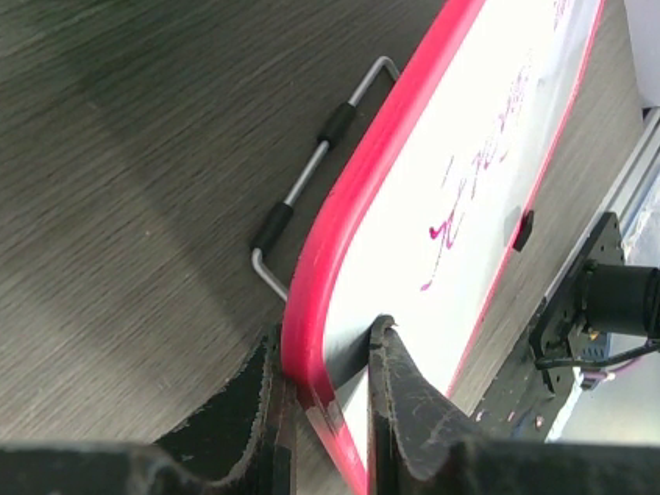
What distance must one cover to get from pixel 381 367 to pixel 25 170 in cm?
16.1

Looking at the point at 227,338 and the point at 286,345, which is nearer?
the point at 286,345

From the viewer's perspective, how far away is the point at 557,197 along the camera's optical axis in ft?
1.733

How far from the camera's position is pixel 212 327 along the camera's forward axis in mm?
271

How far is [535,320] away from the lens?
0.508 m

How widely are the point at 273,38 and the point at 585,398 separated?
48.0cm

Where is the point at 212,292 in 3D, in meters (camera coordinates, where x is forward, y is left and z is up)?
(0.270, 0.051, -0.020)

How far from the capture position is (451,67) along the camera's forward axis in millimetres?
129

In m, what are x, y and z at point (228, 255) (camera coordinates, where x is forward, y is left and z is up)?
(0.276, 0.045, -0.004)

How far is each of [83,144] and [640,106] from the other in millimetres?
643

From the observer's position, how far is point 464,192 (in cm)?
18.5

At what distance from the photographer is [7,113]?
0.208 meters

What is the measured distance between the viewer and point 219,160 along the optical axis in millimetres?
270

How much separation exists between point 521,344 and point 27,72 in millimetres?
403

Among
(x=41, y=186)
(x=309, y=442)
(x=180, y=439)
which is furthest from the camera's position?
(x=309, y=442)

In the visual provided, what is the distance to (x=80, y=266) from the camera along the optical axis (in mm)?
227

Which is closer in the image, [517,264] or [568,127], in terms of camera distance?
[517,264]

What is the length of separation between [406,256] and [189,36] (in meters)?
0.160

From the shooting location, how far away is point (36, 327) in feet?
0.712

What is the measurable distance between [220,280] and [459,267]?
0.357 ft

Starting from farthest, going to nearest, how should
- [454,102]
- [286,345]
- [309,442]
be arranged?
[309,442], [454,102], [286,345]

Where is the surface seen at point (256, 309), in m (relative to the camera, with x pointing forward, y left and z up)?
(0.289, 0.034, -0.029)

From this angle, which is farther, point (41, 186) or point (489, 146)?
point (41, 186)
